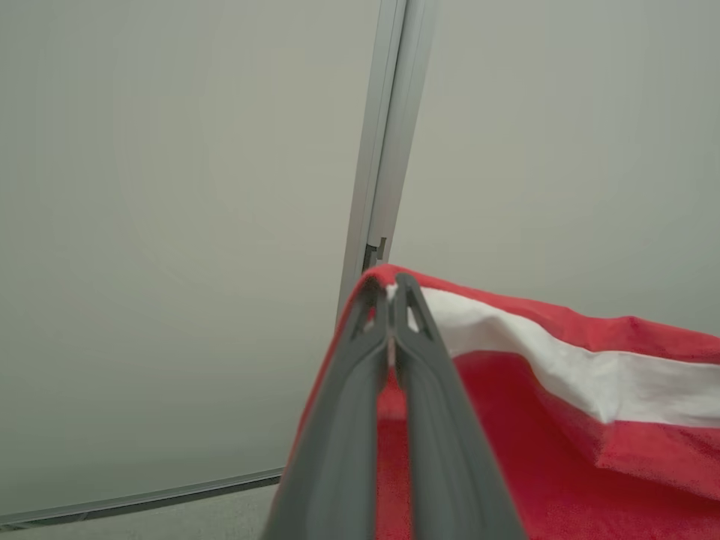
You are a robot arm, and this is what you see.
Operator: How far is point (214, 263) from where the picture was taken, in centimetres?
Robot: 46.5
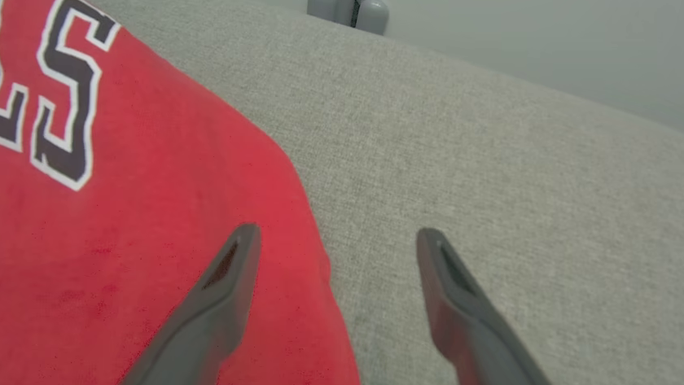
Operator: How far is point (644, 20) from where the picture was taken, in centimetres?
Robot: 44.2
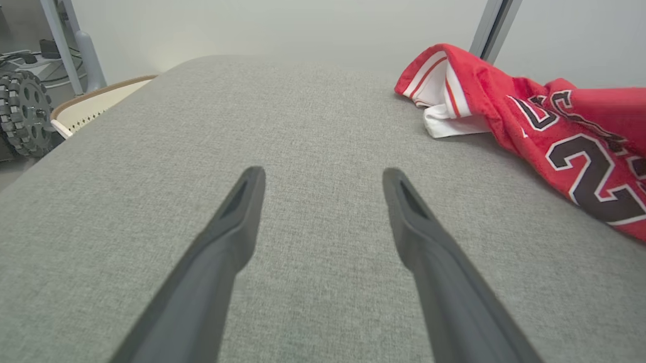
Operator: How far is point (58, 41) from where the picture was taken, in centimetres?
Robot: 88.6
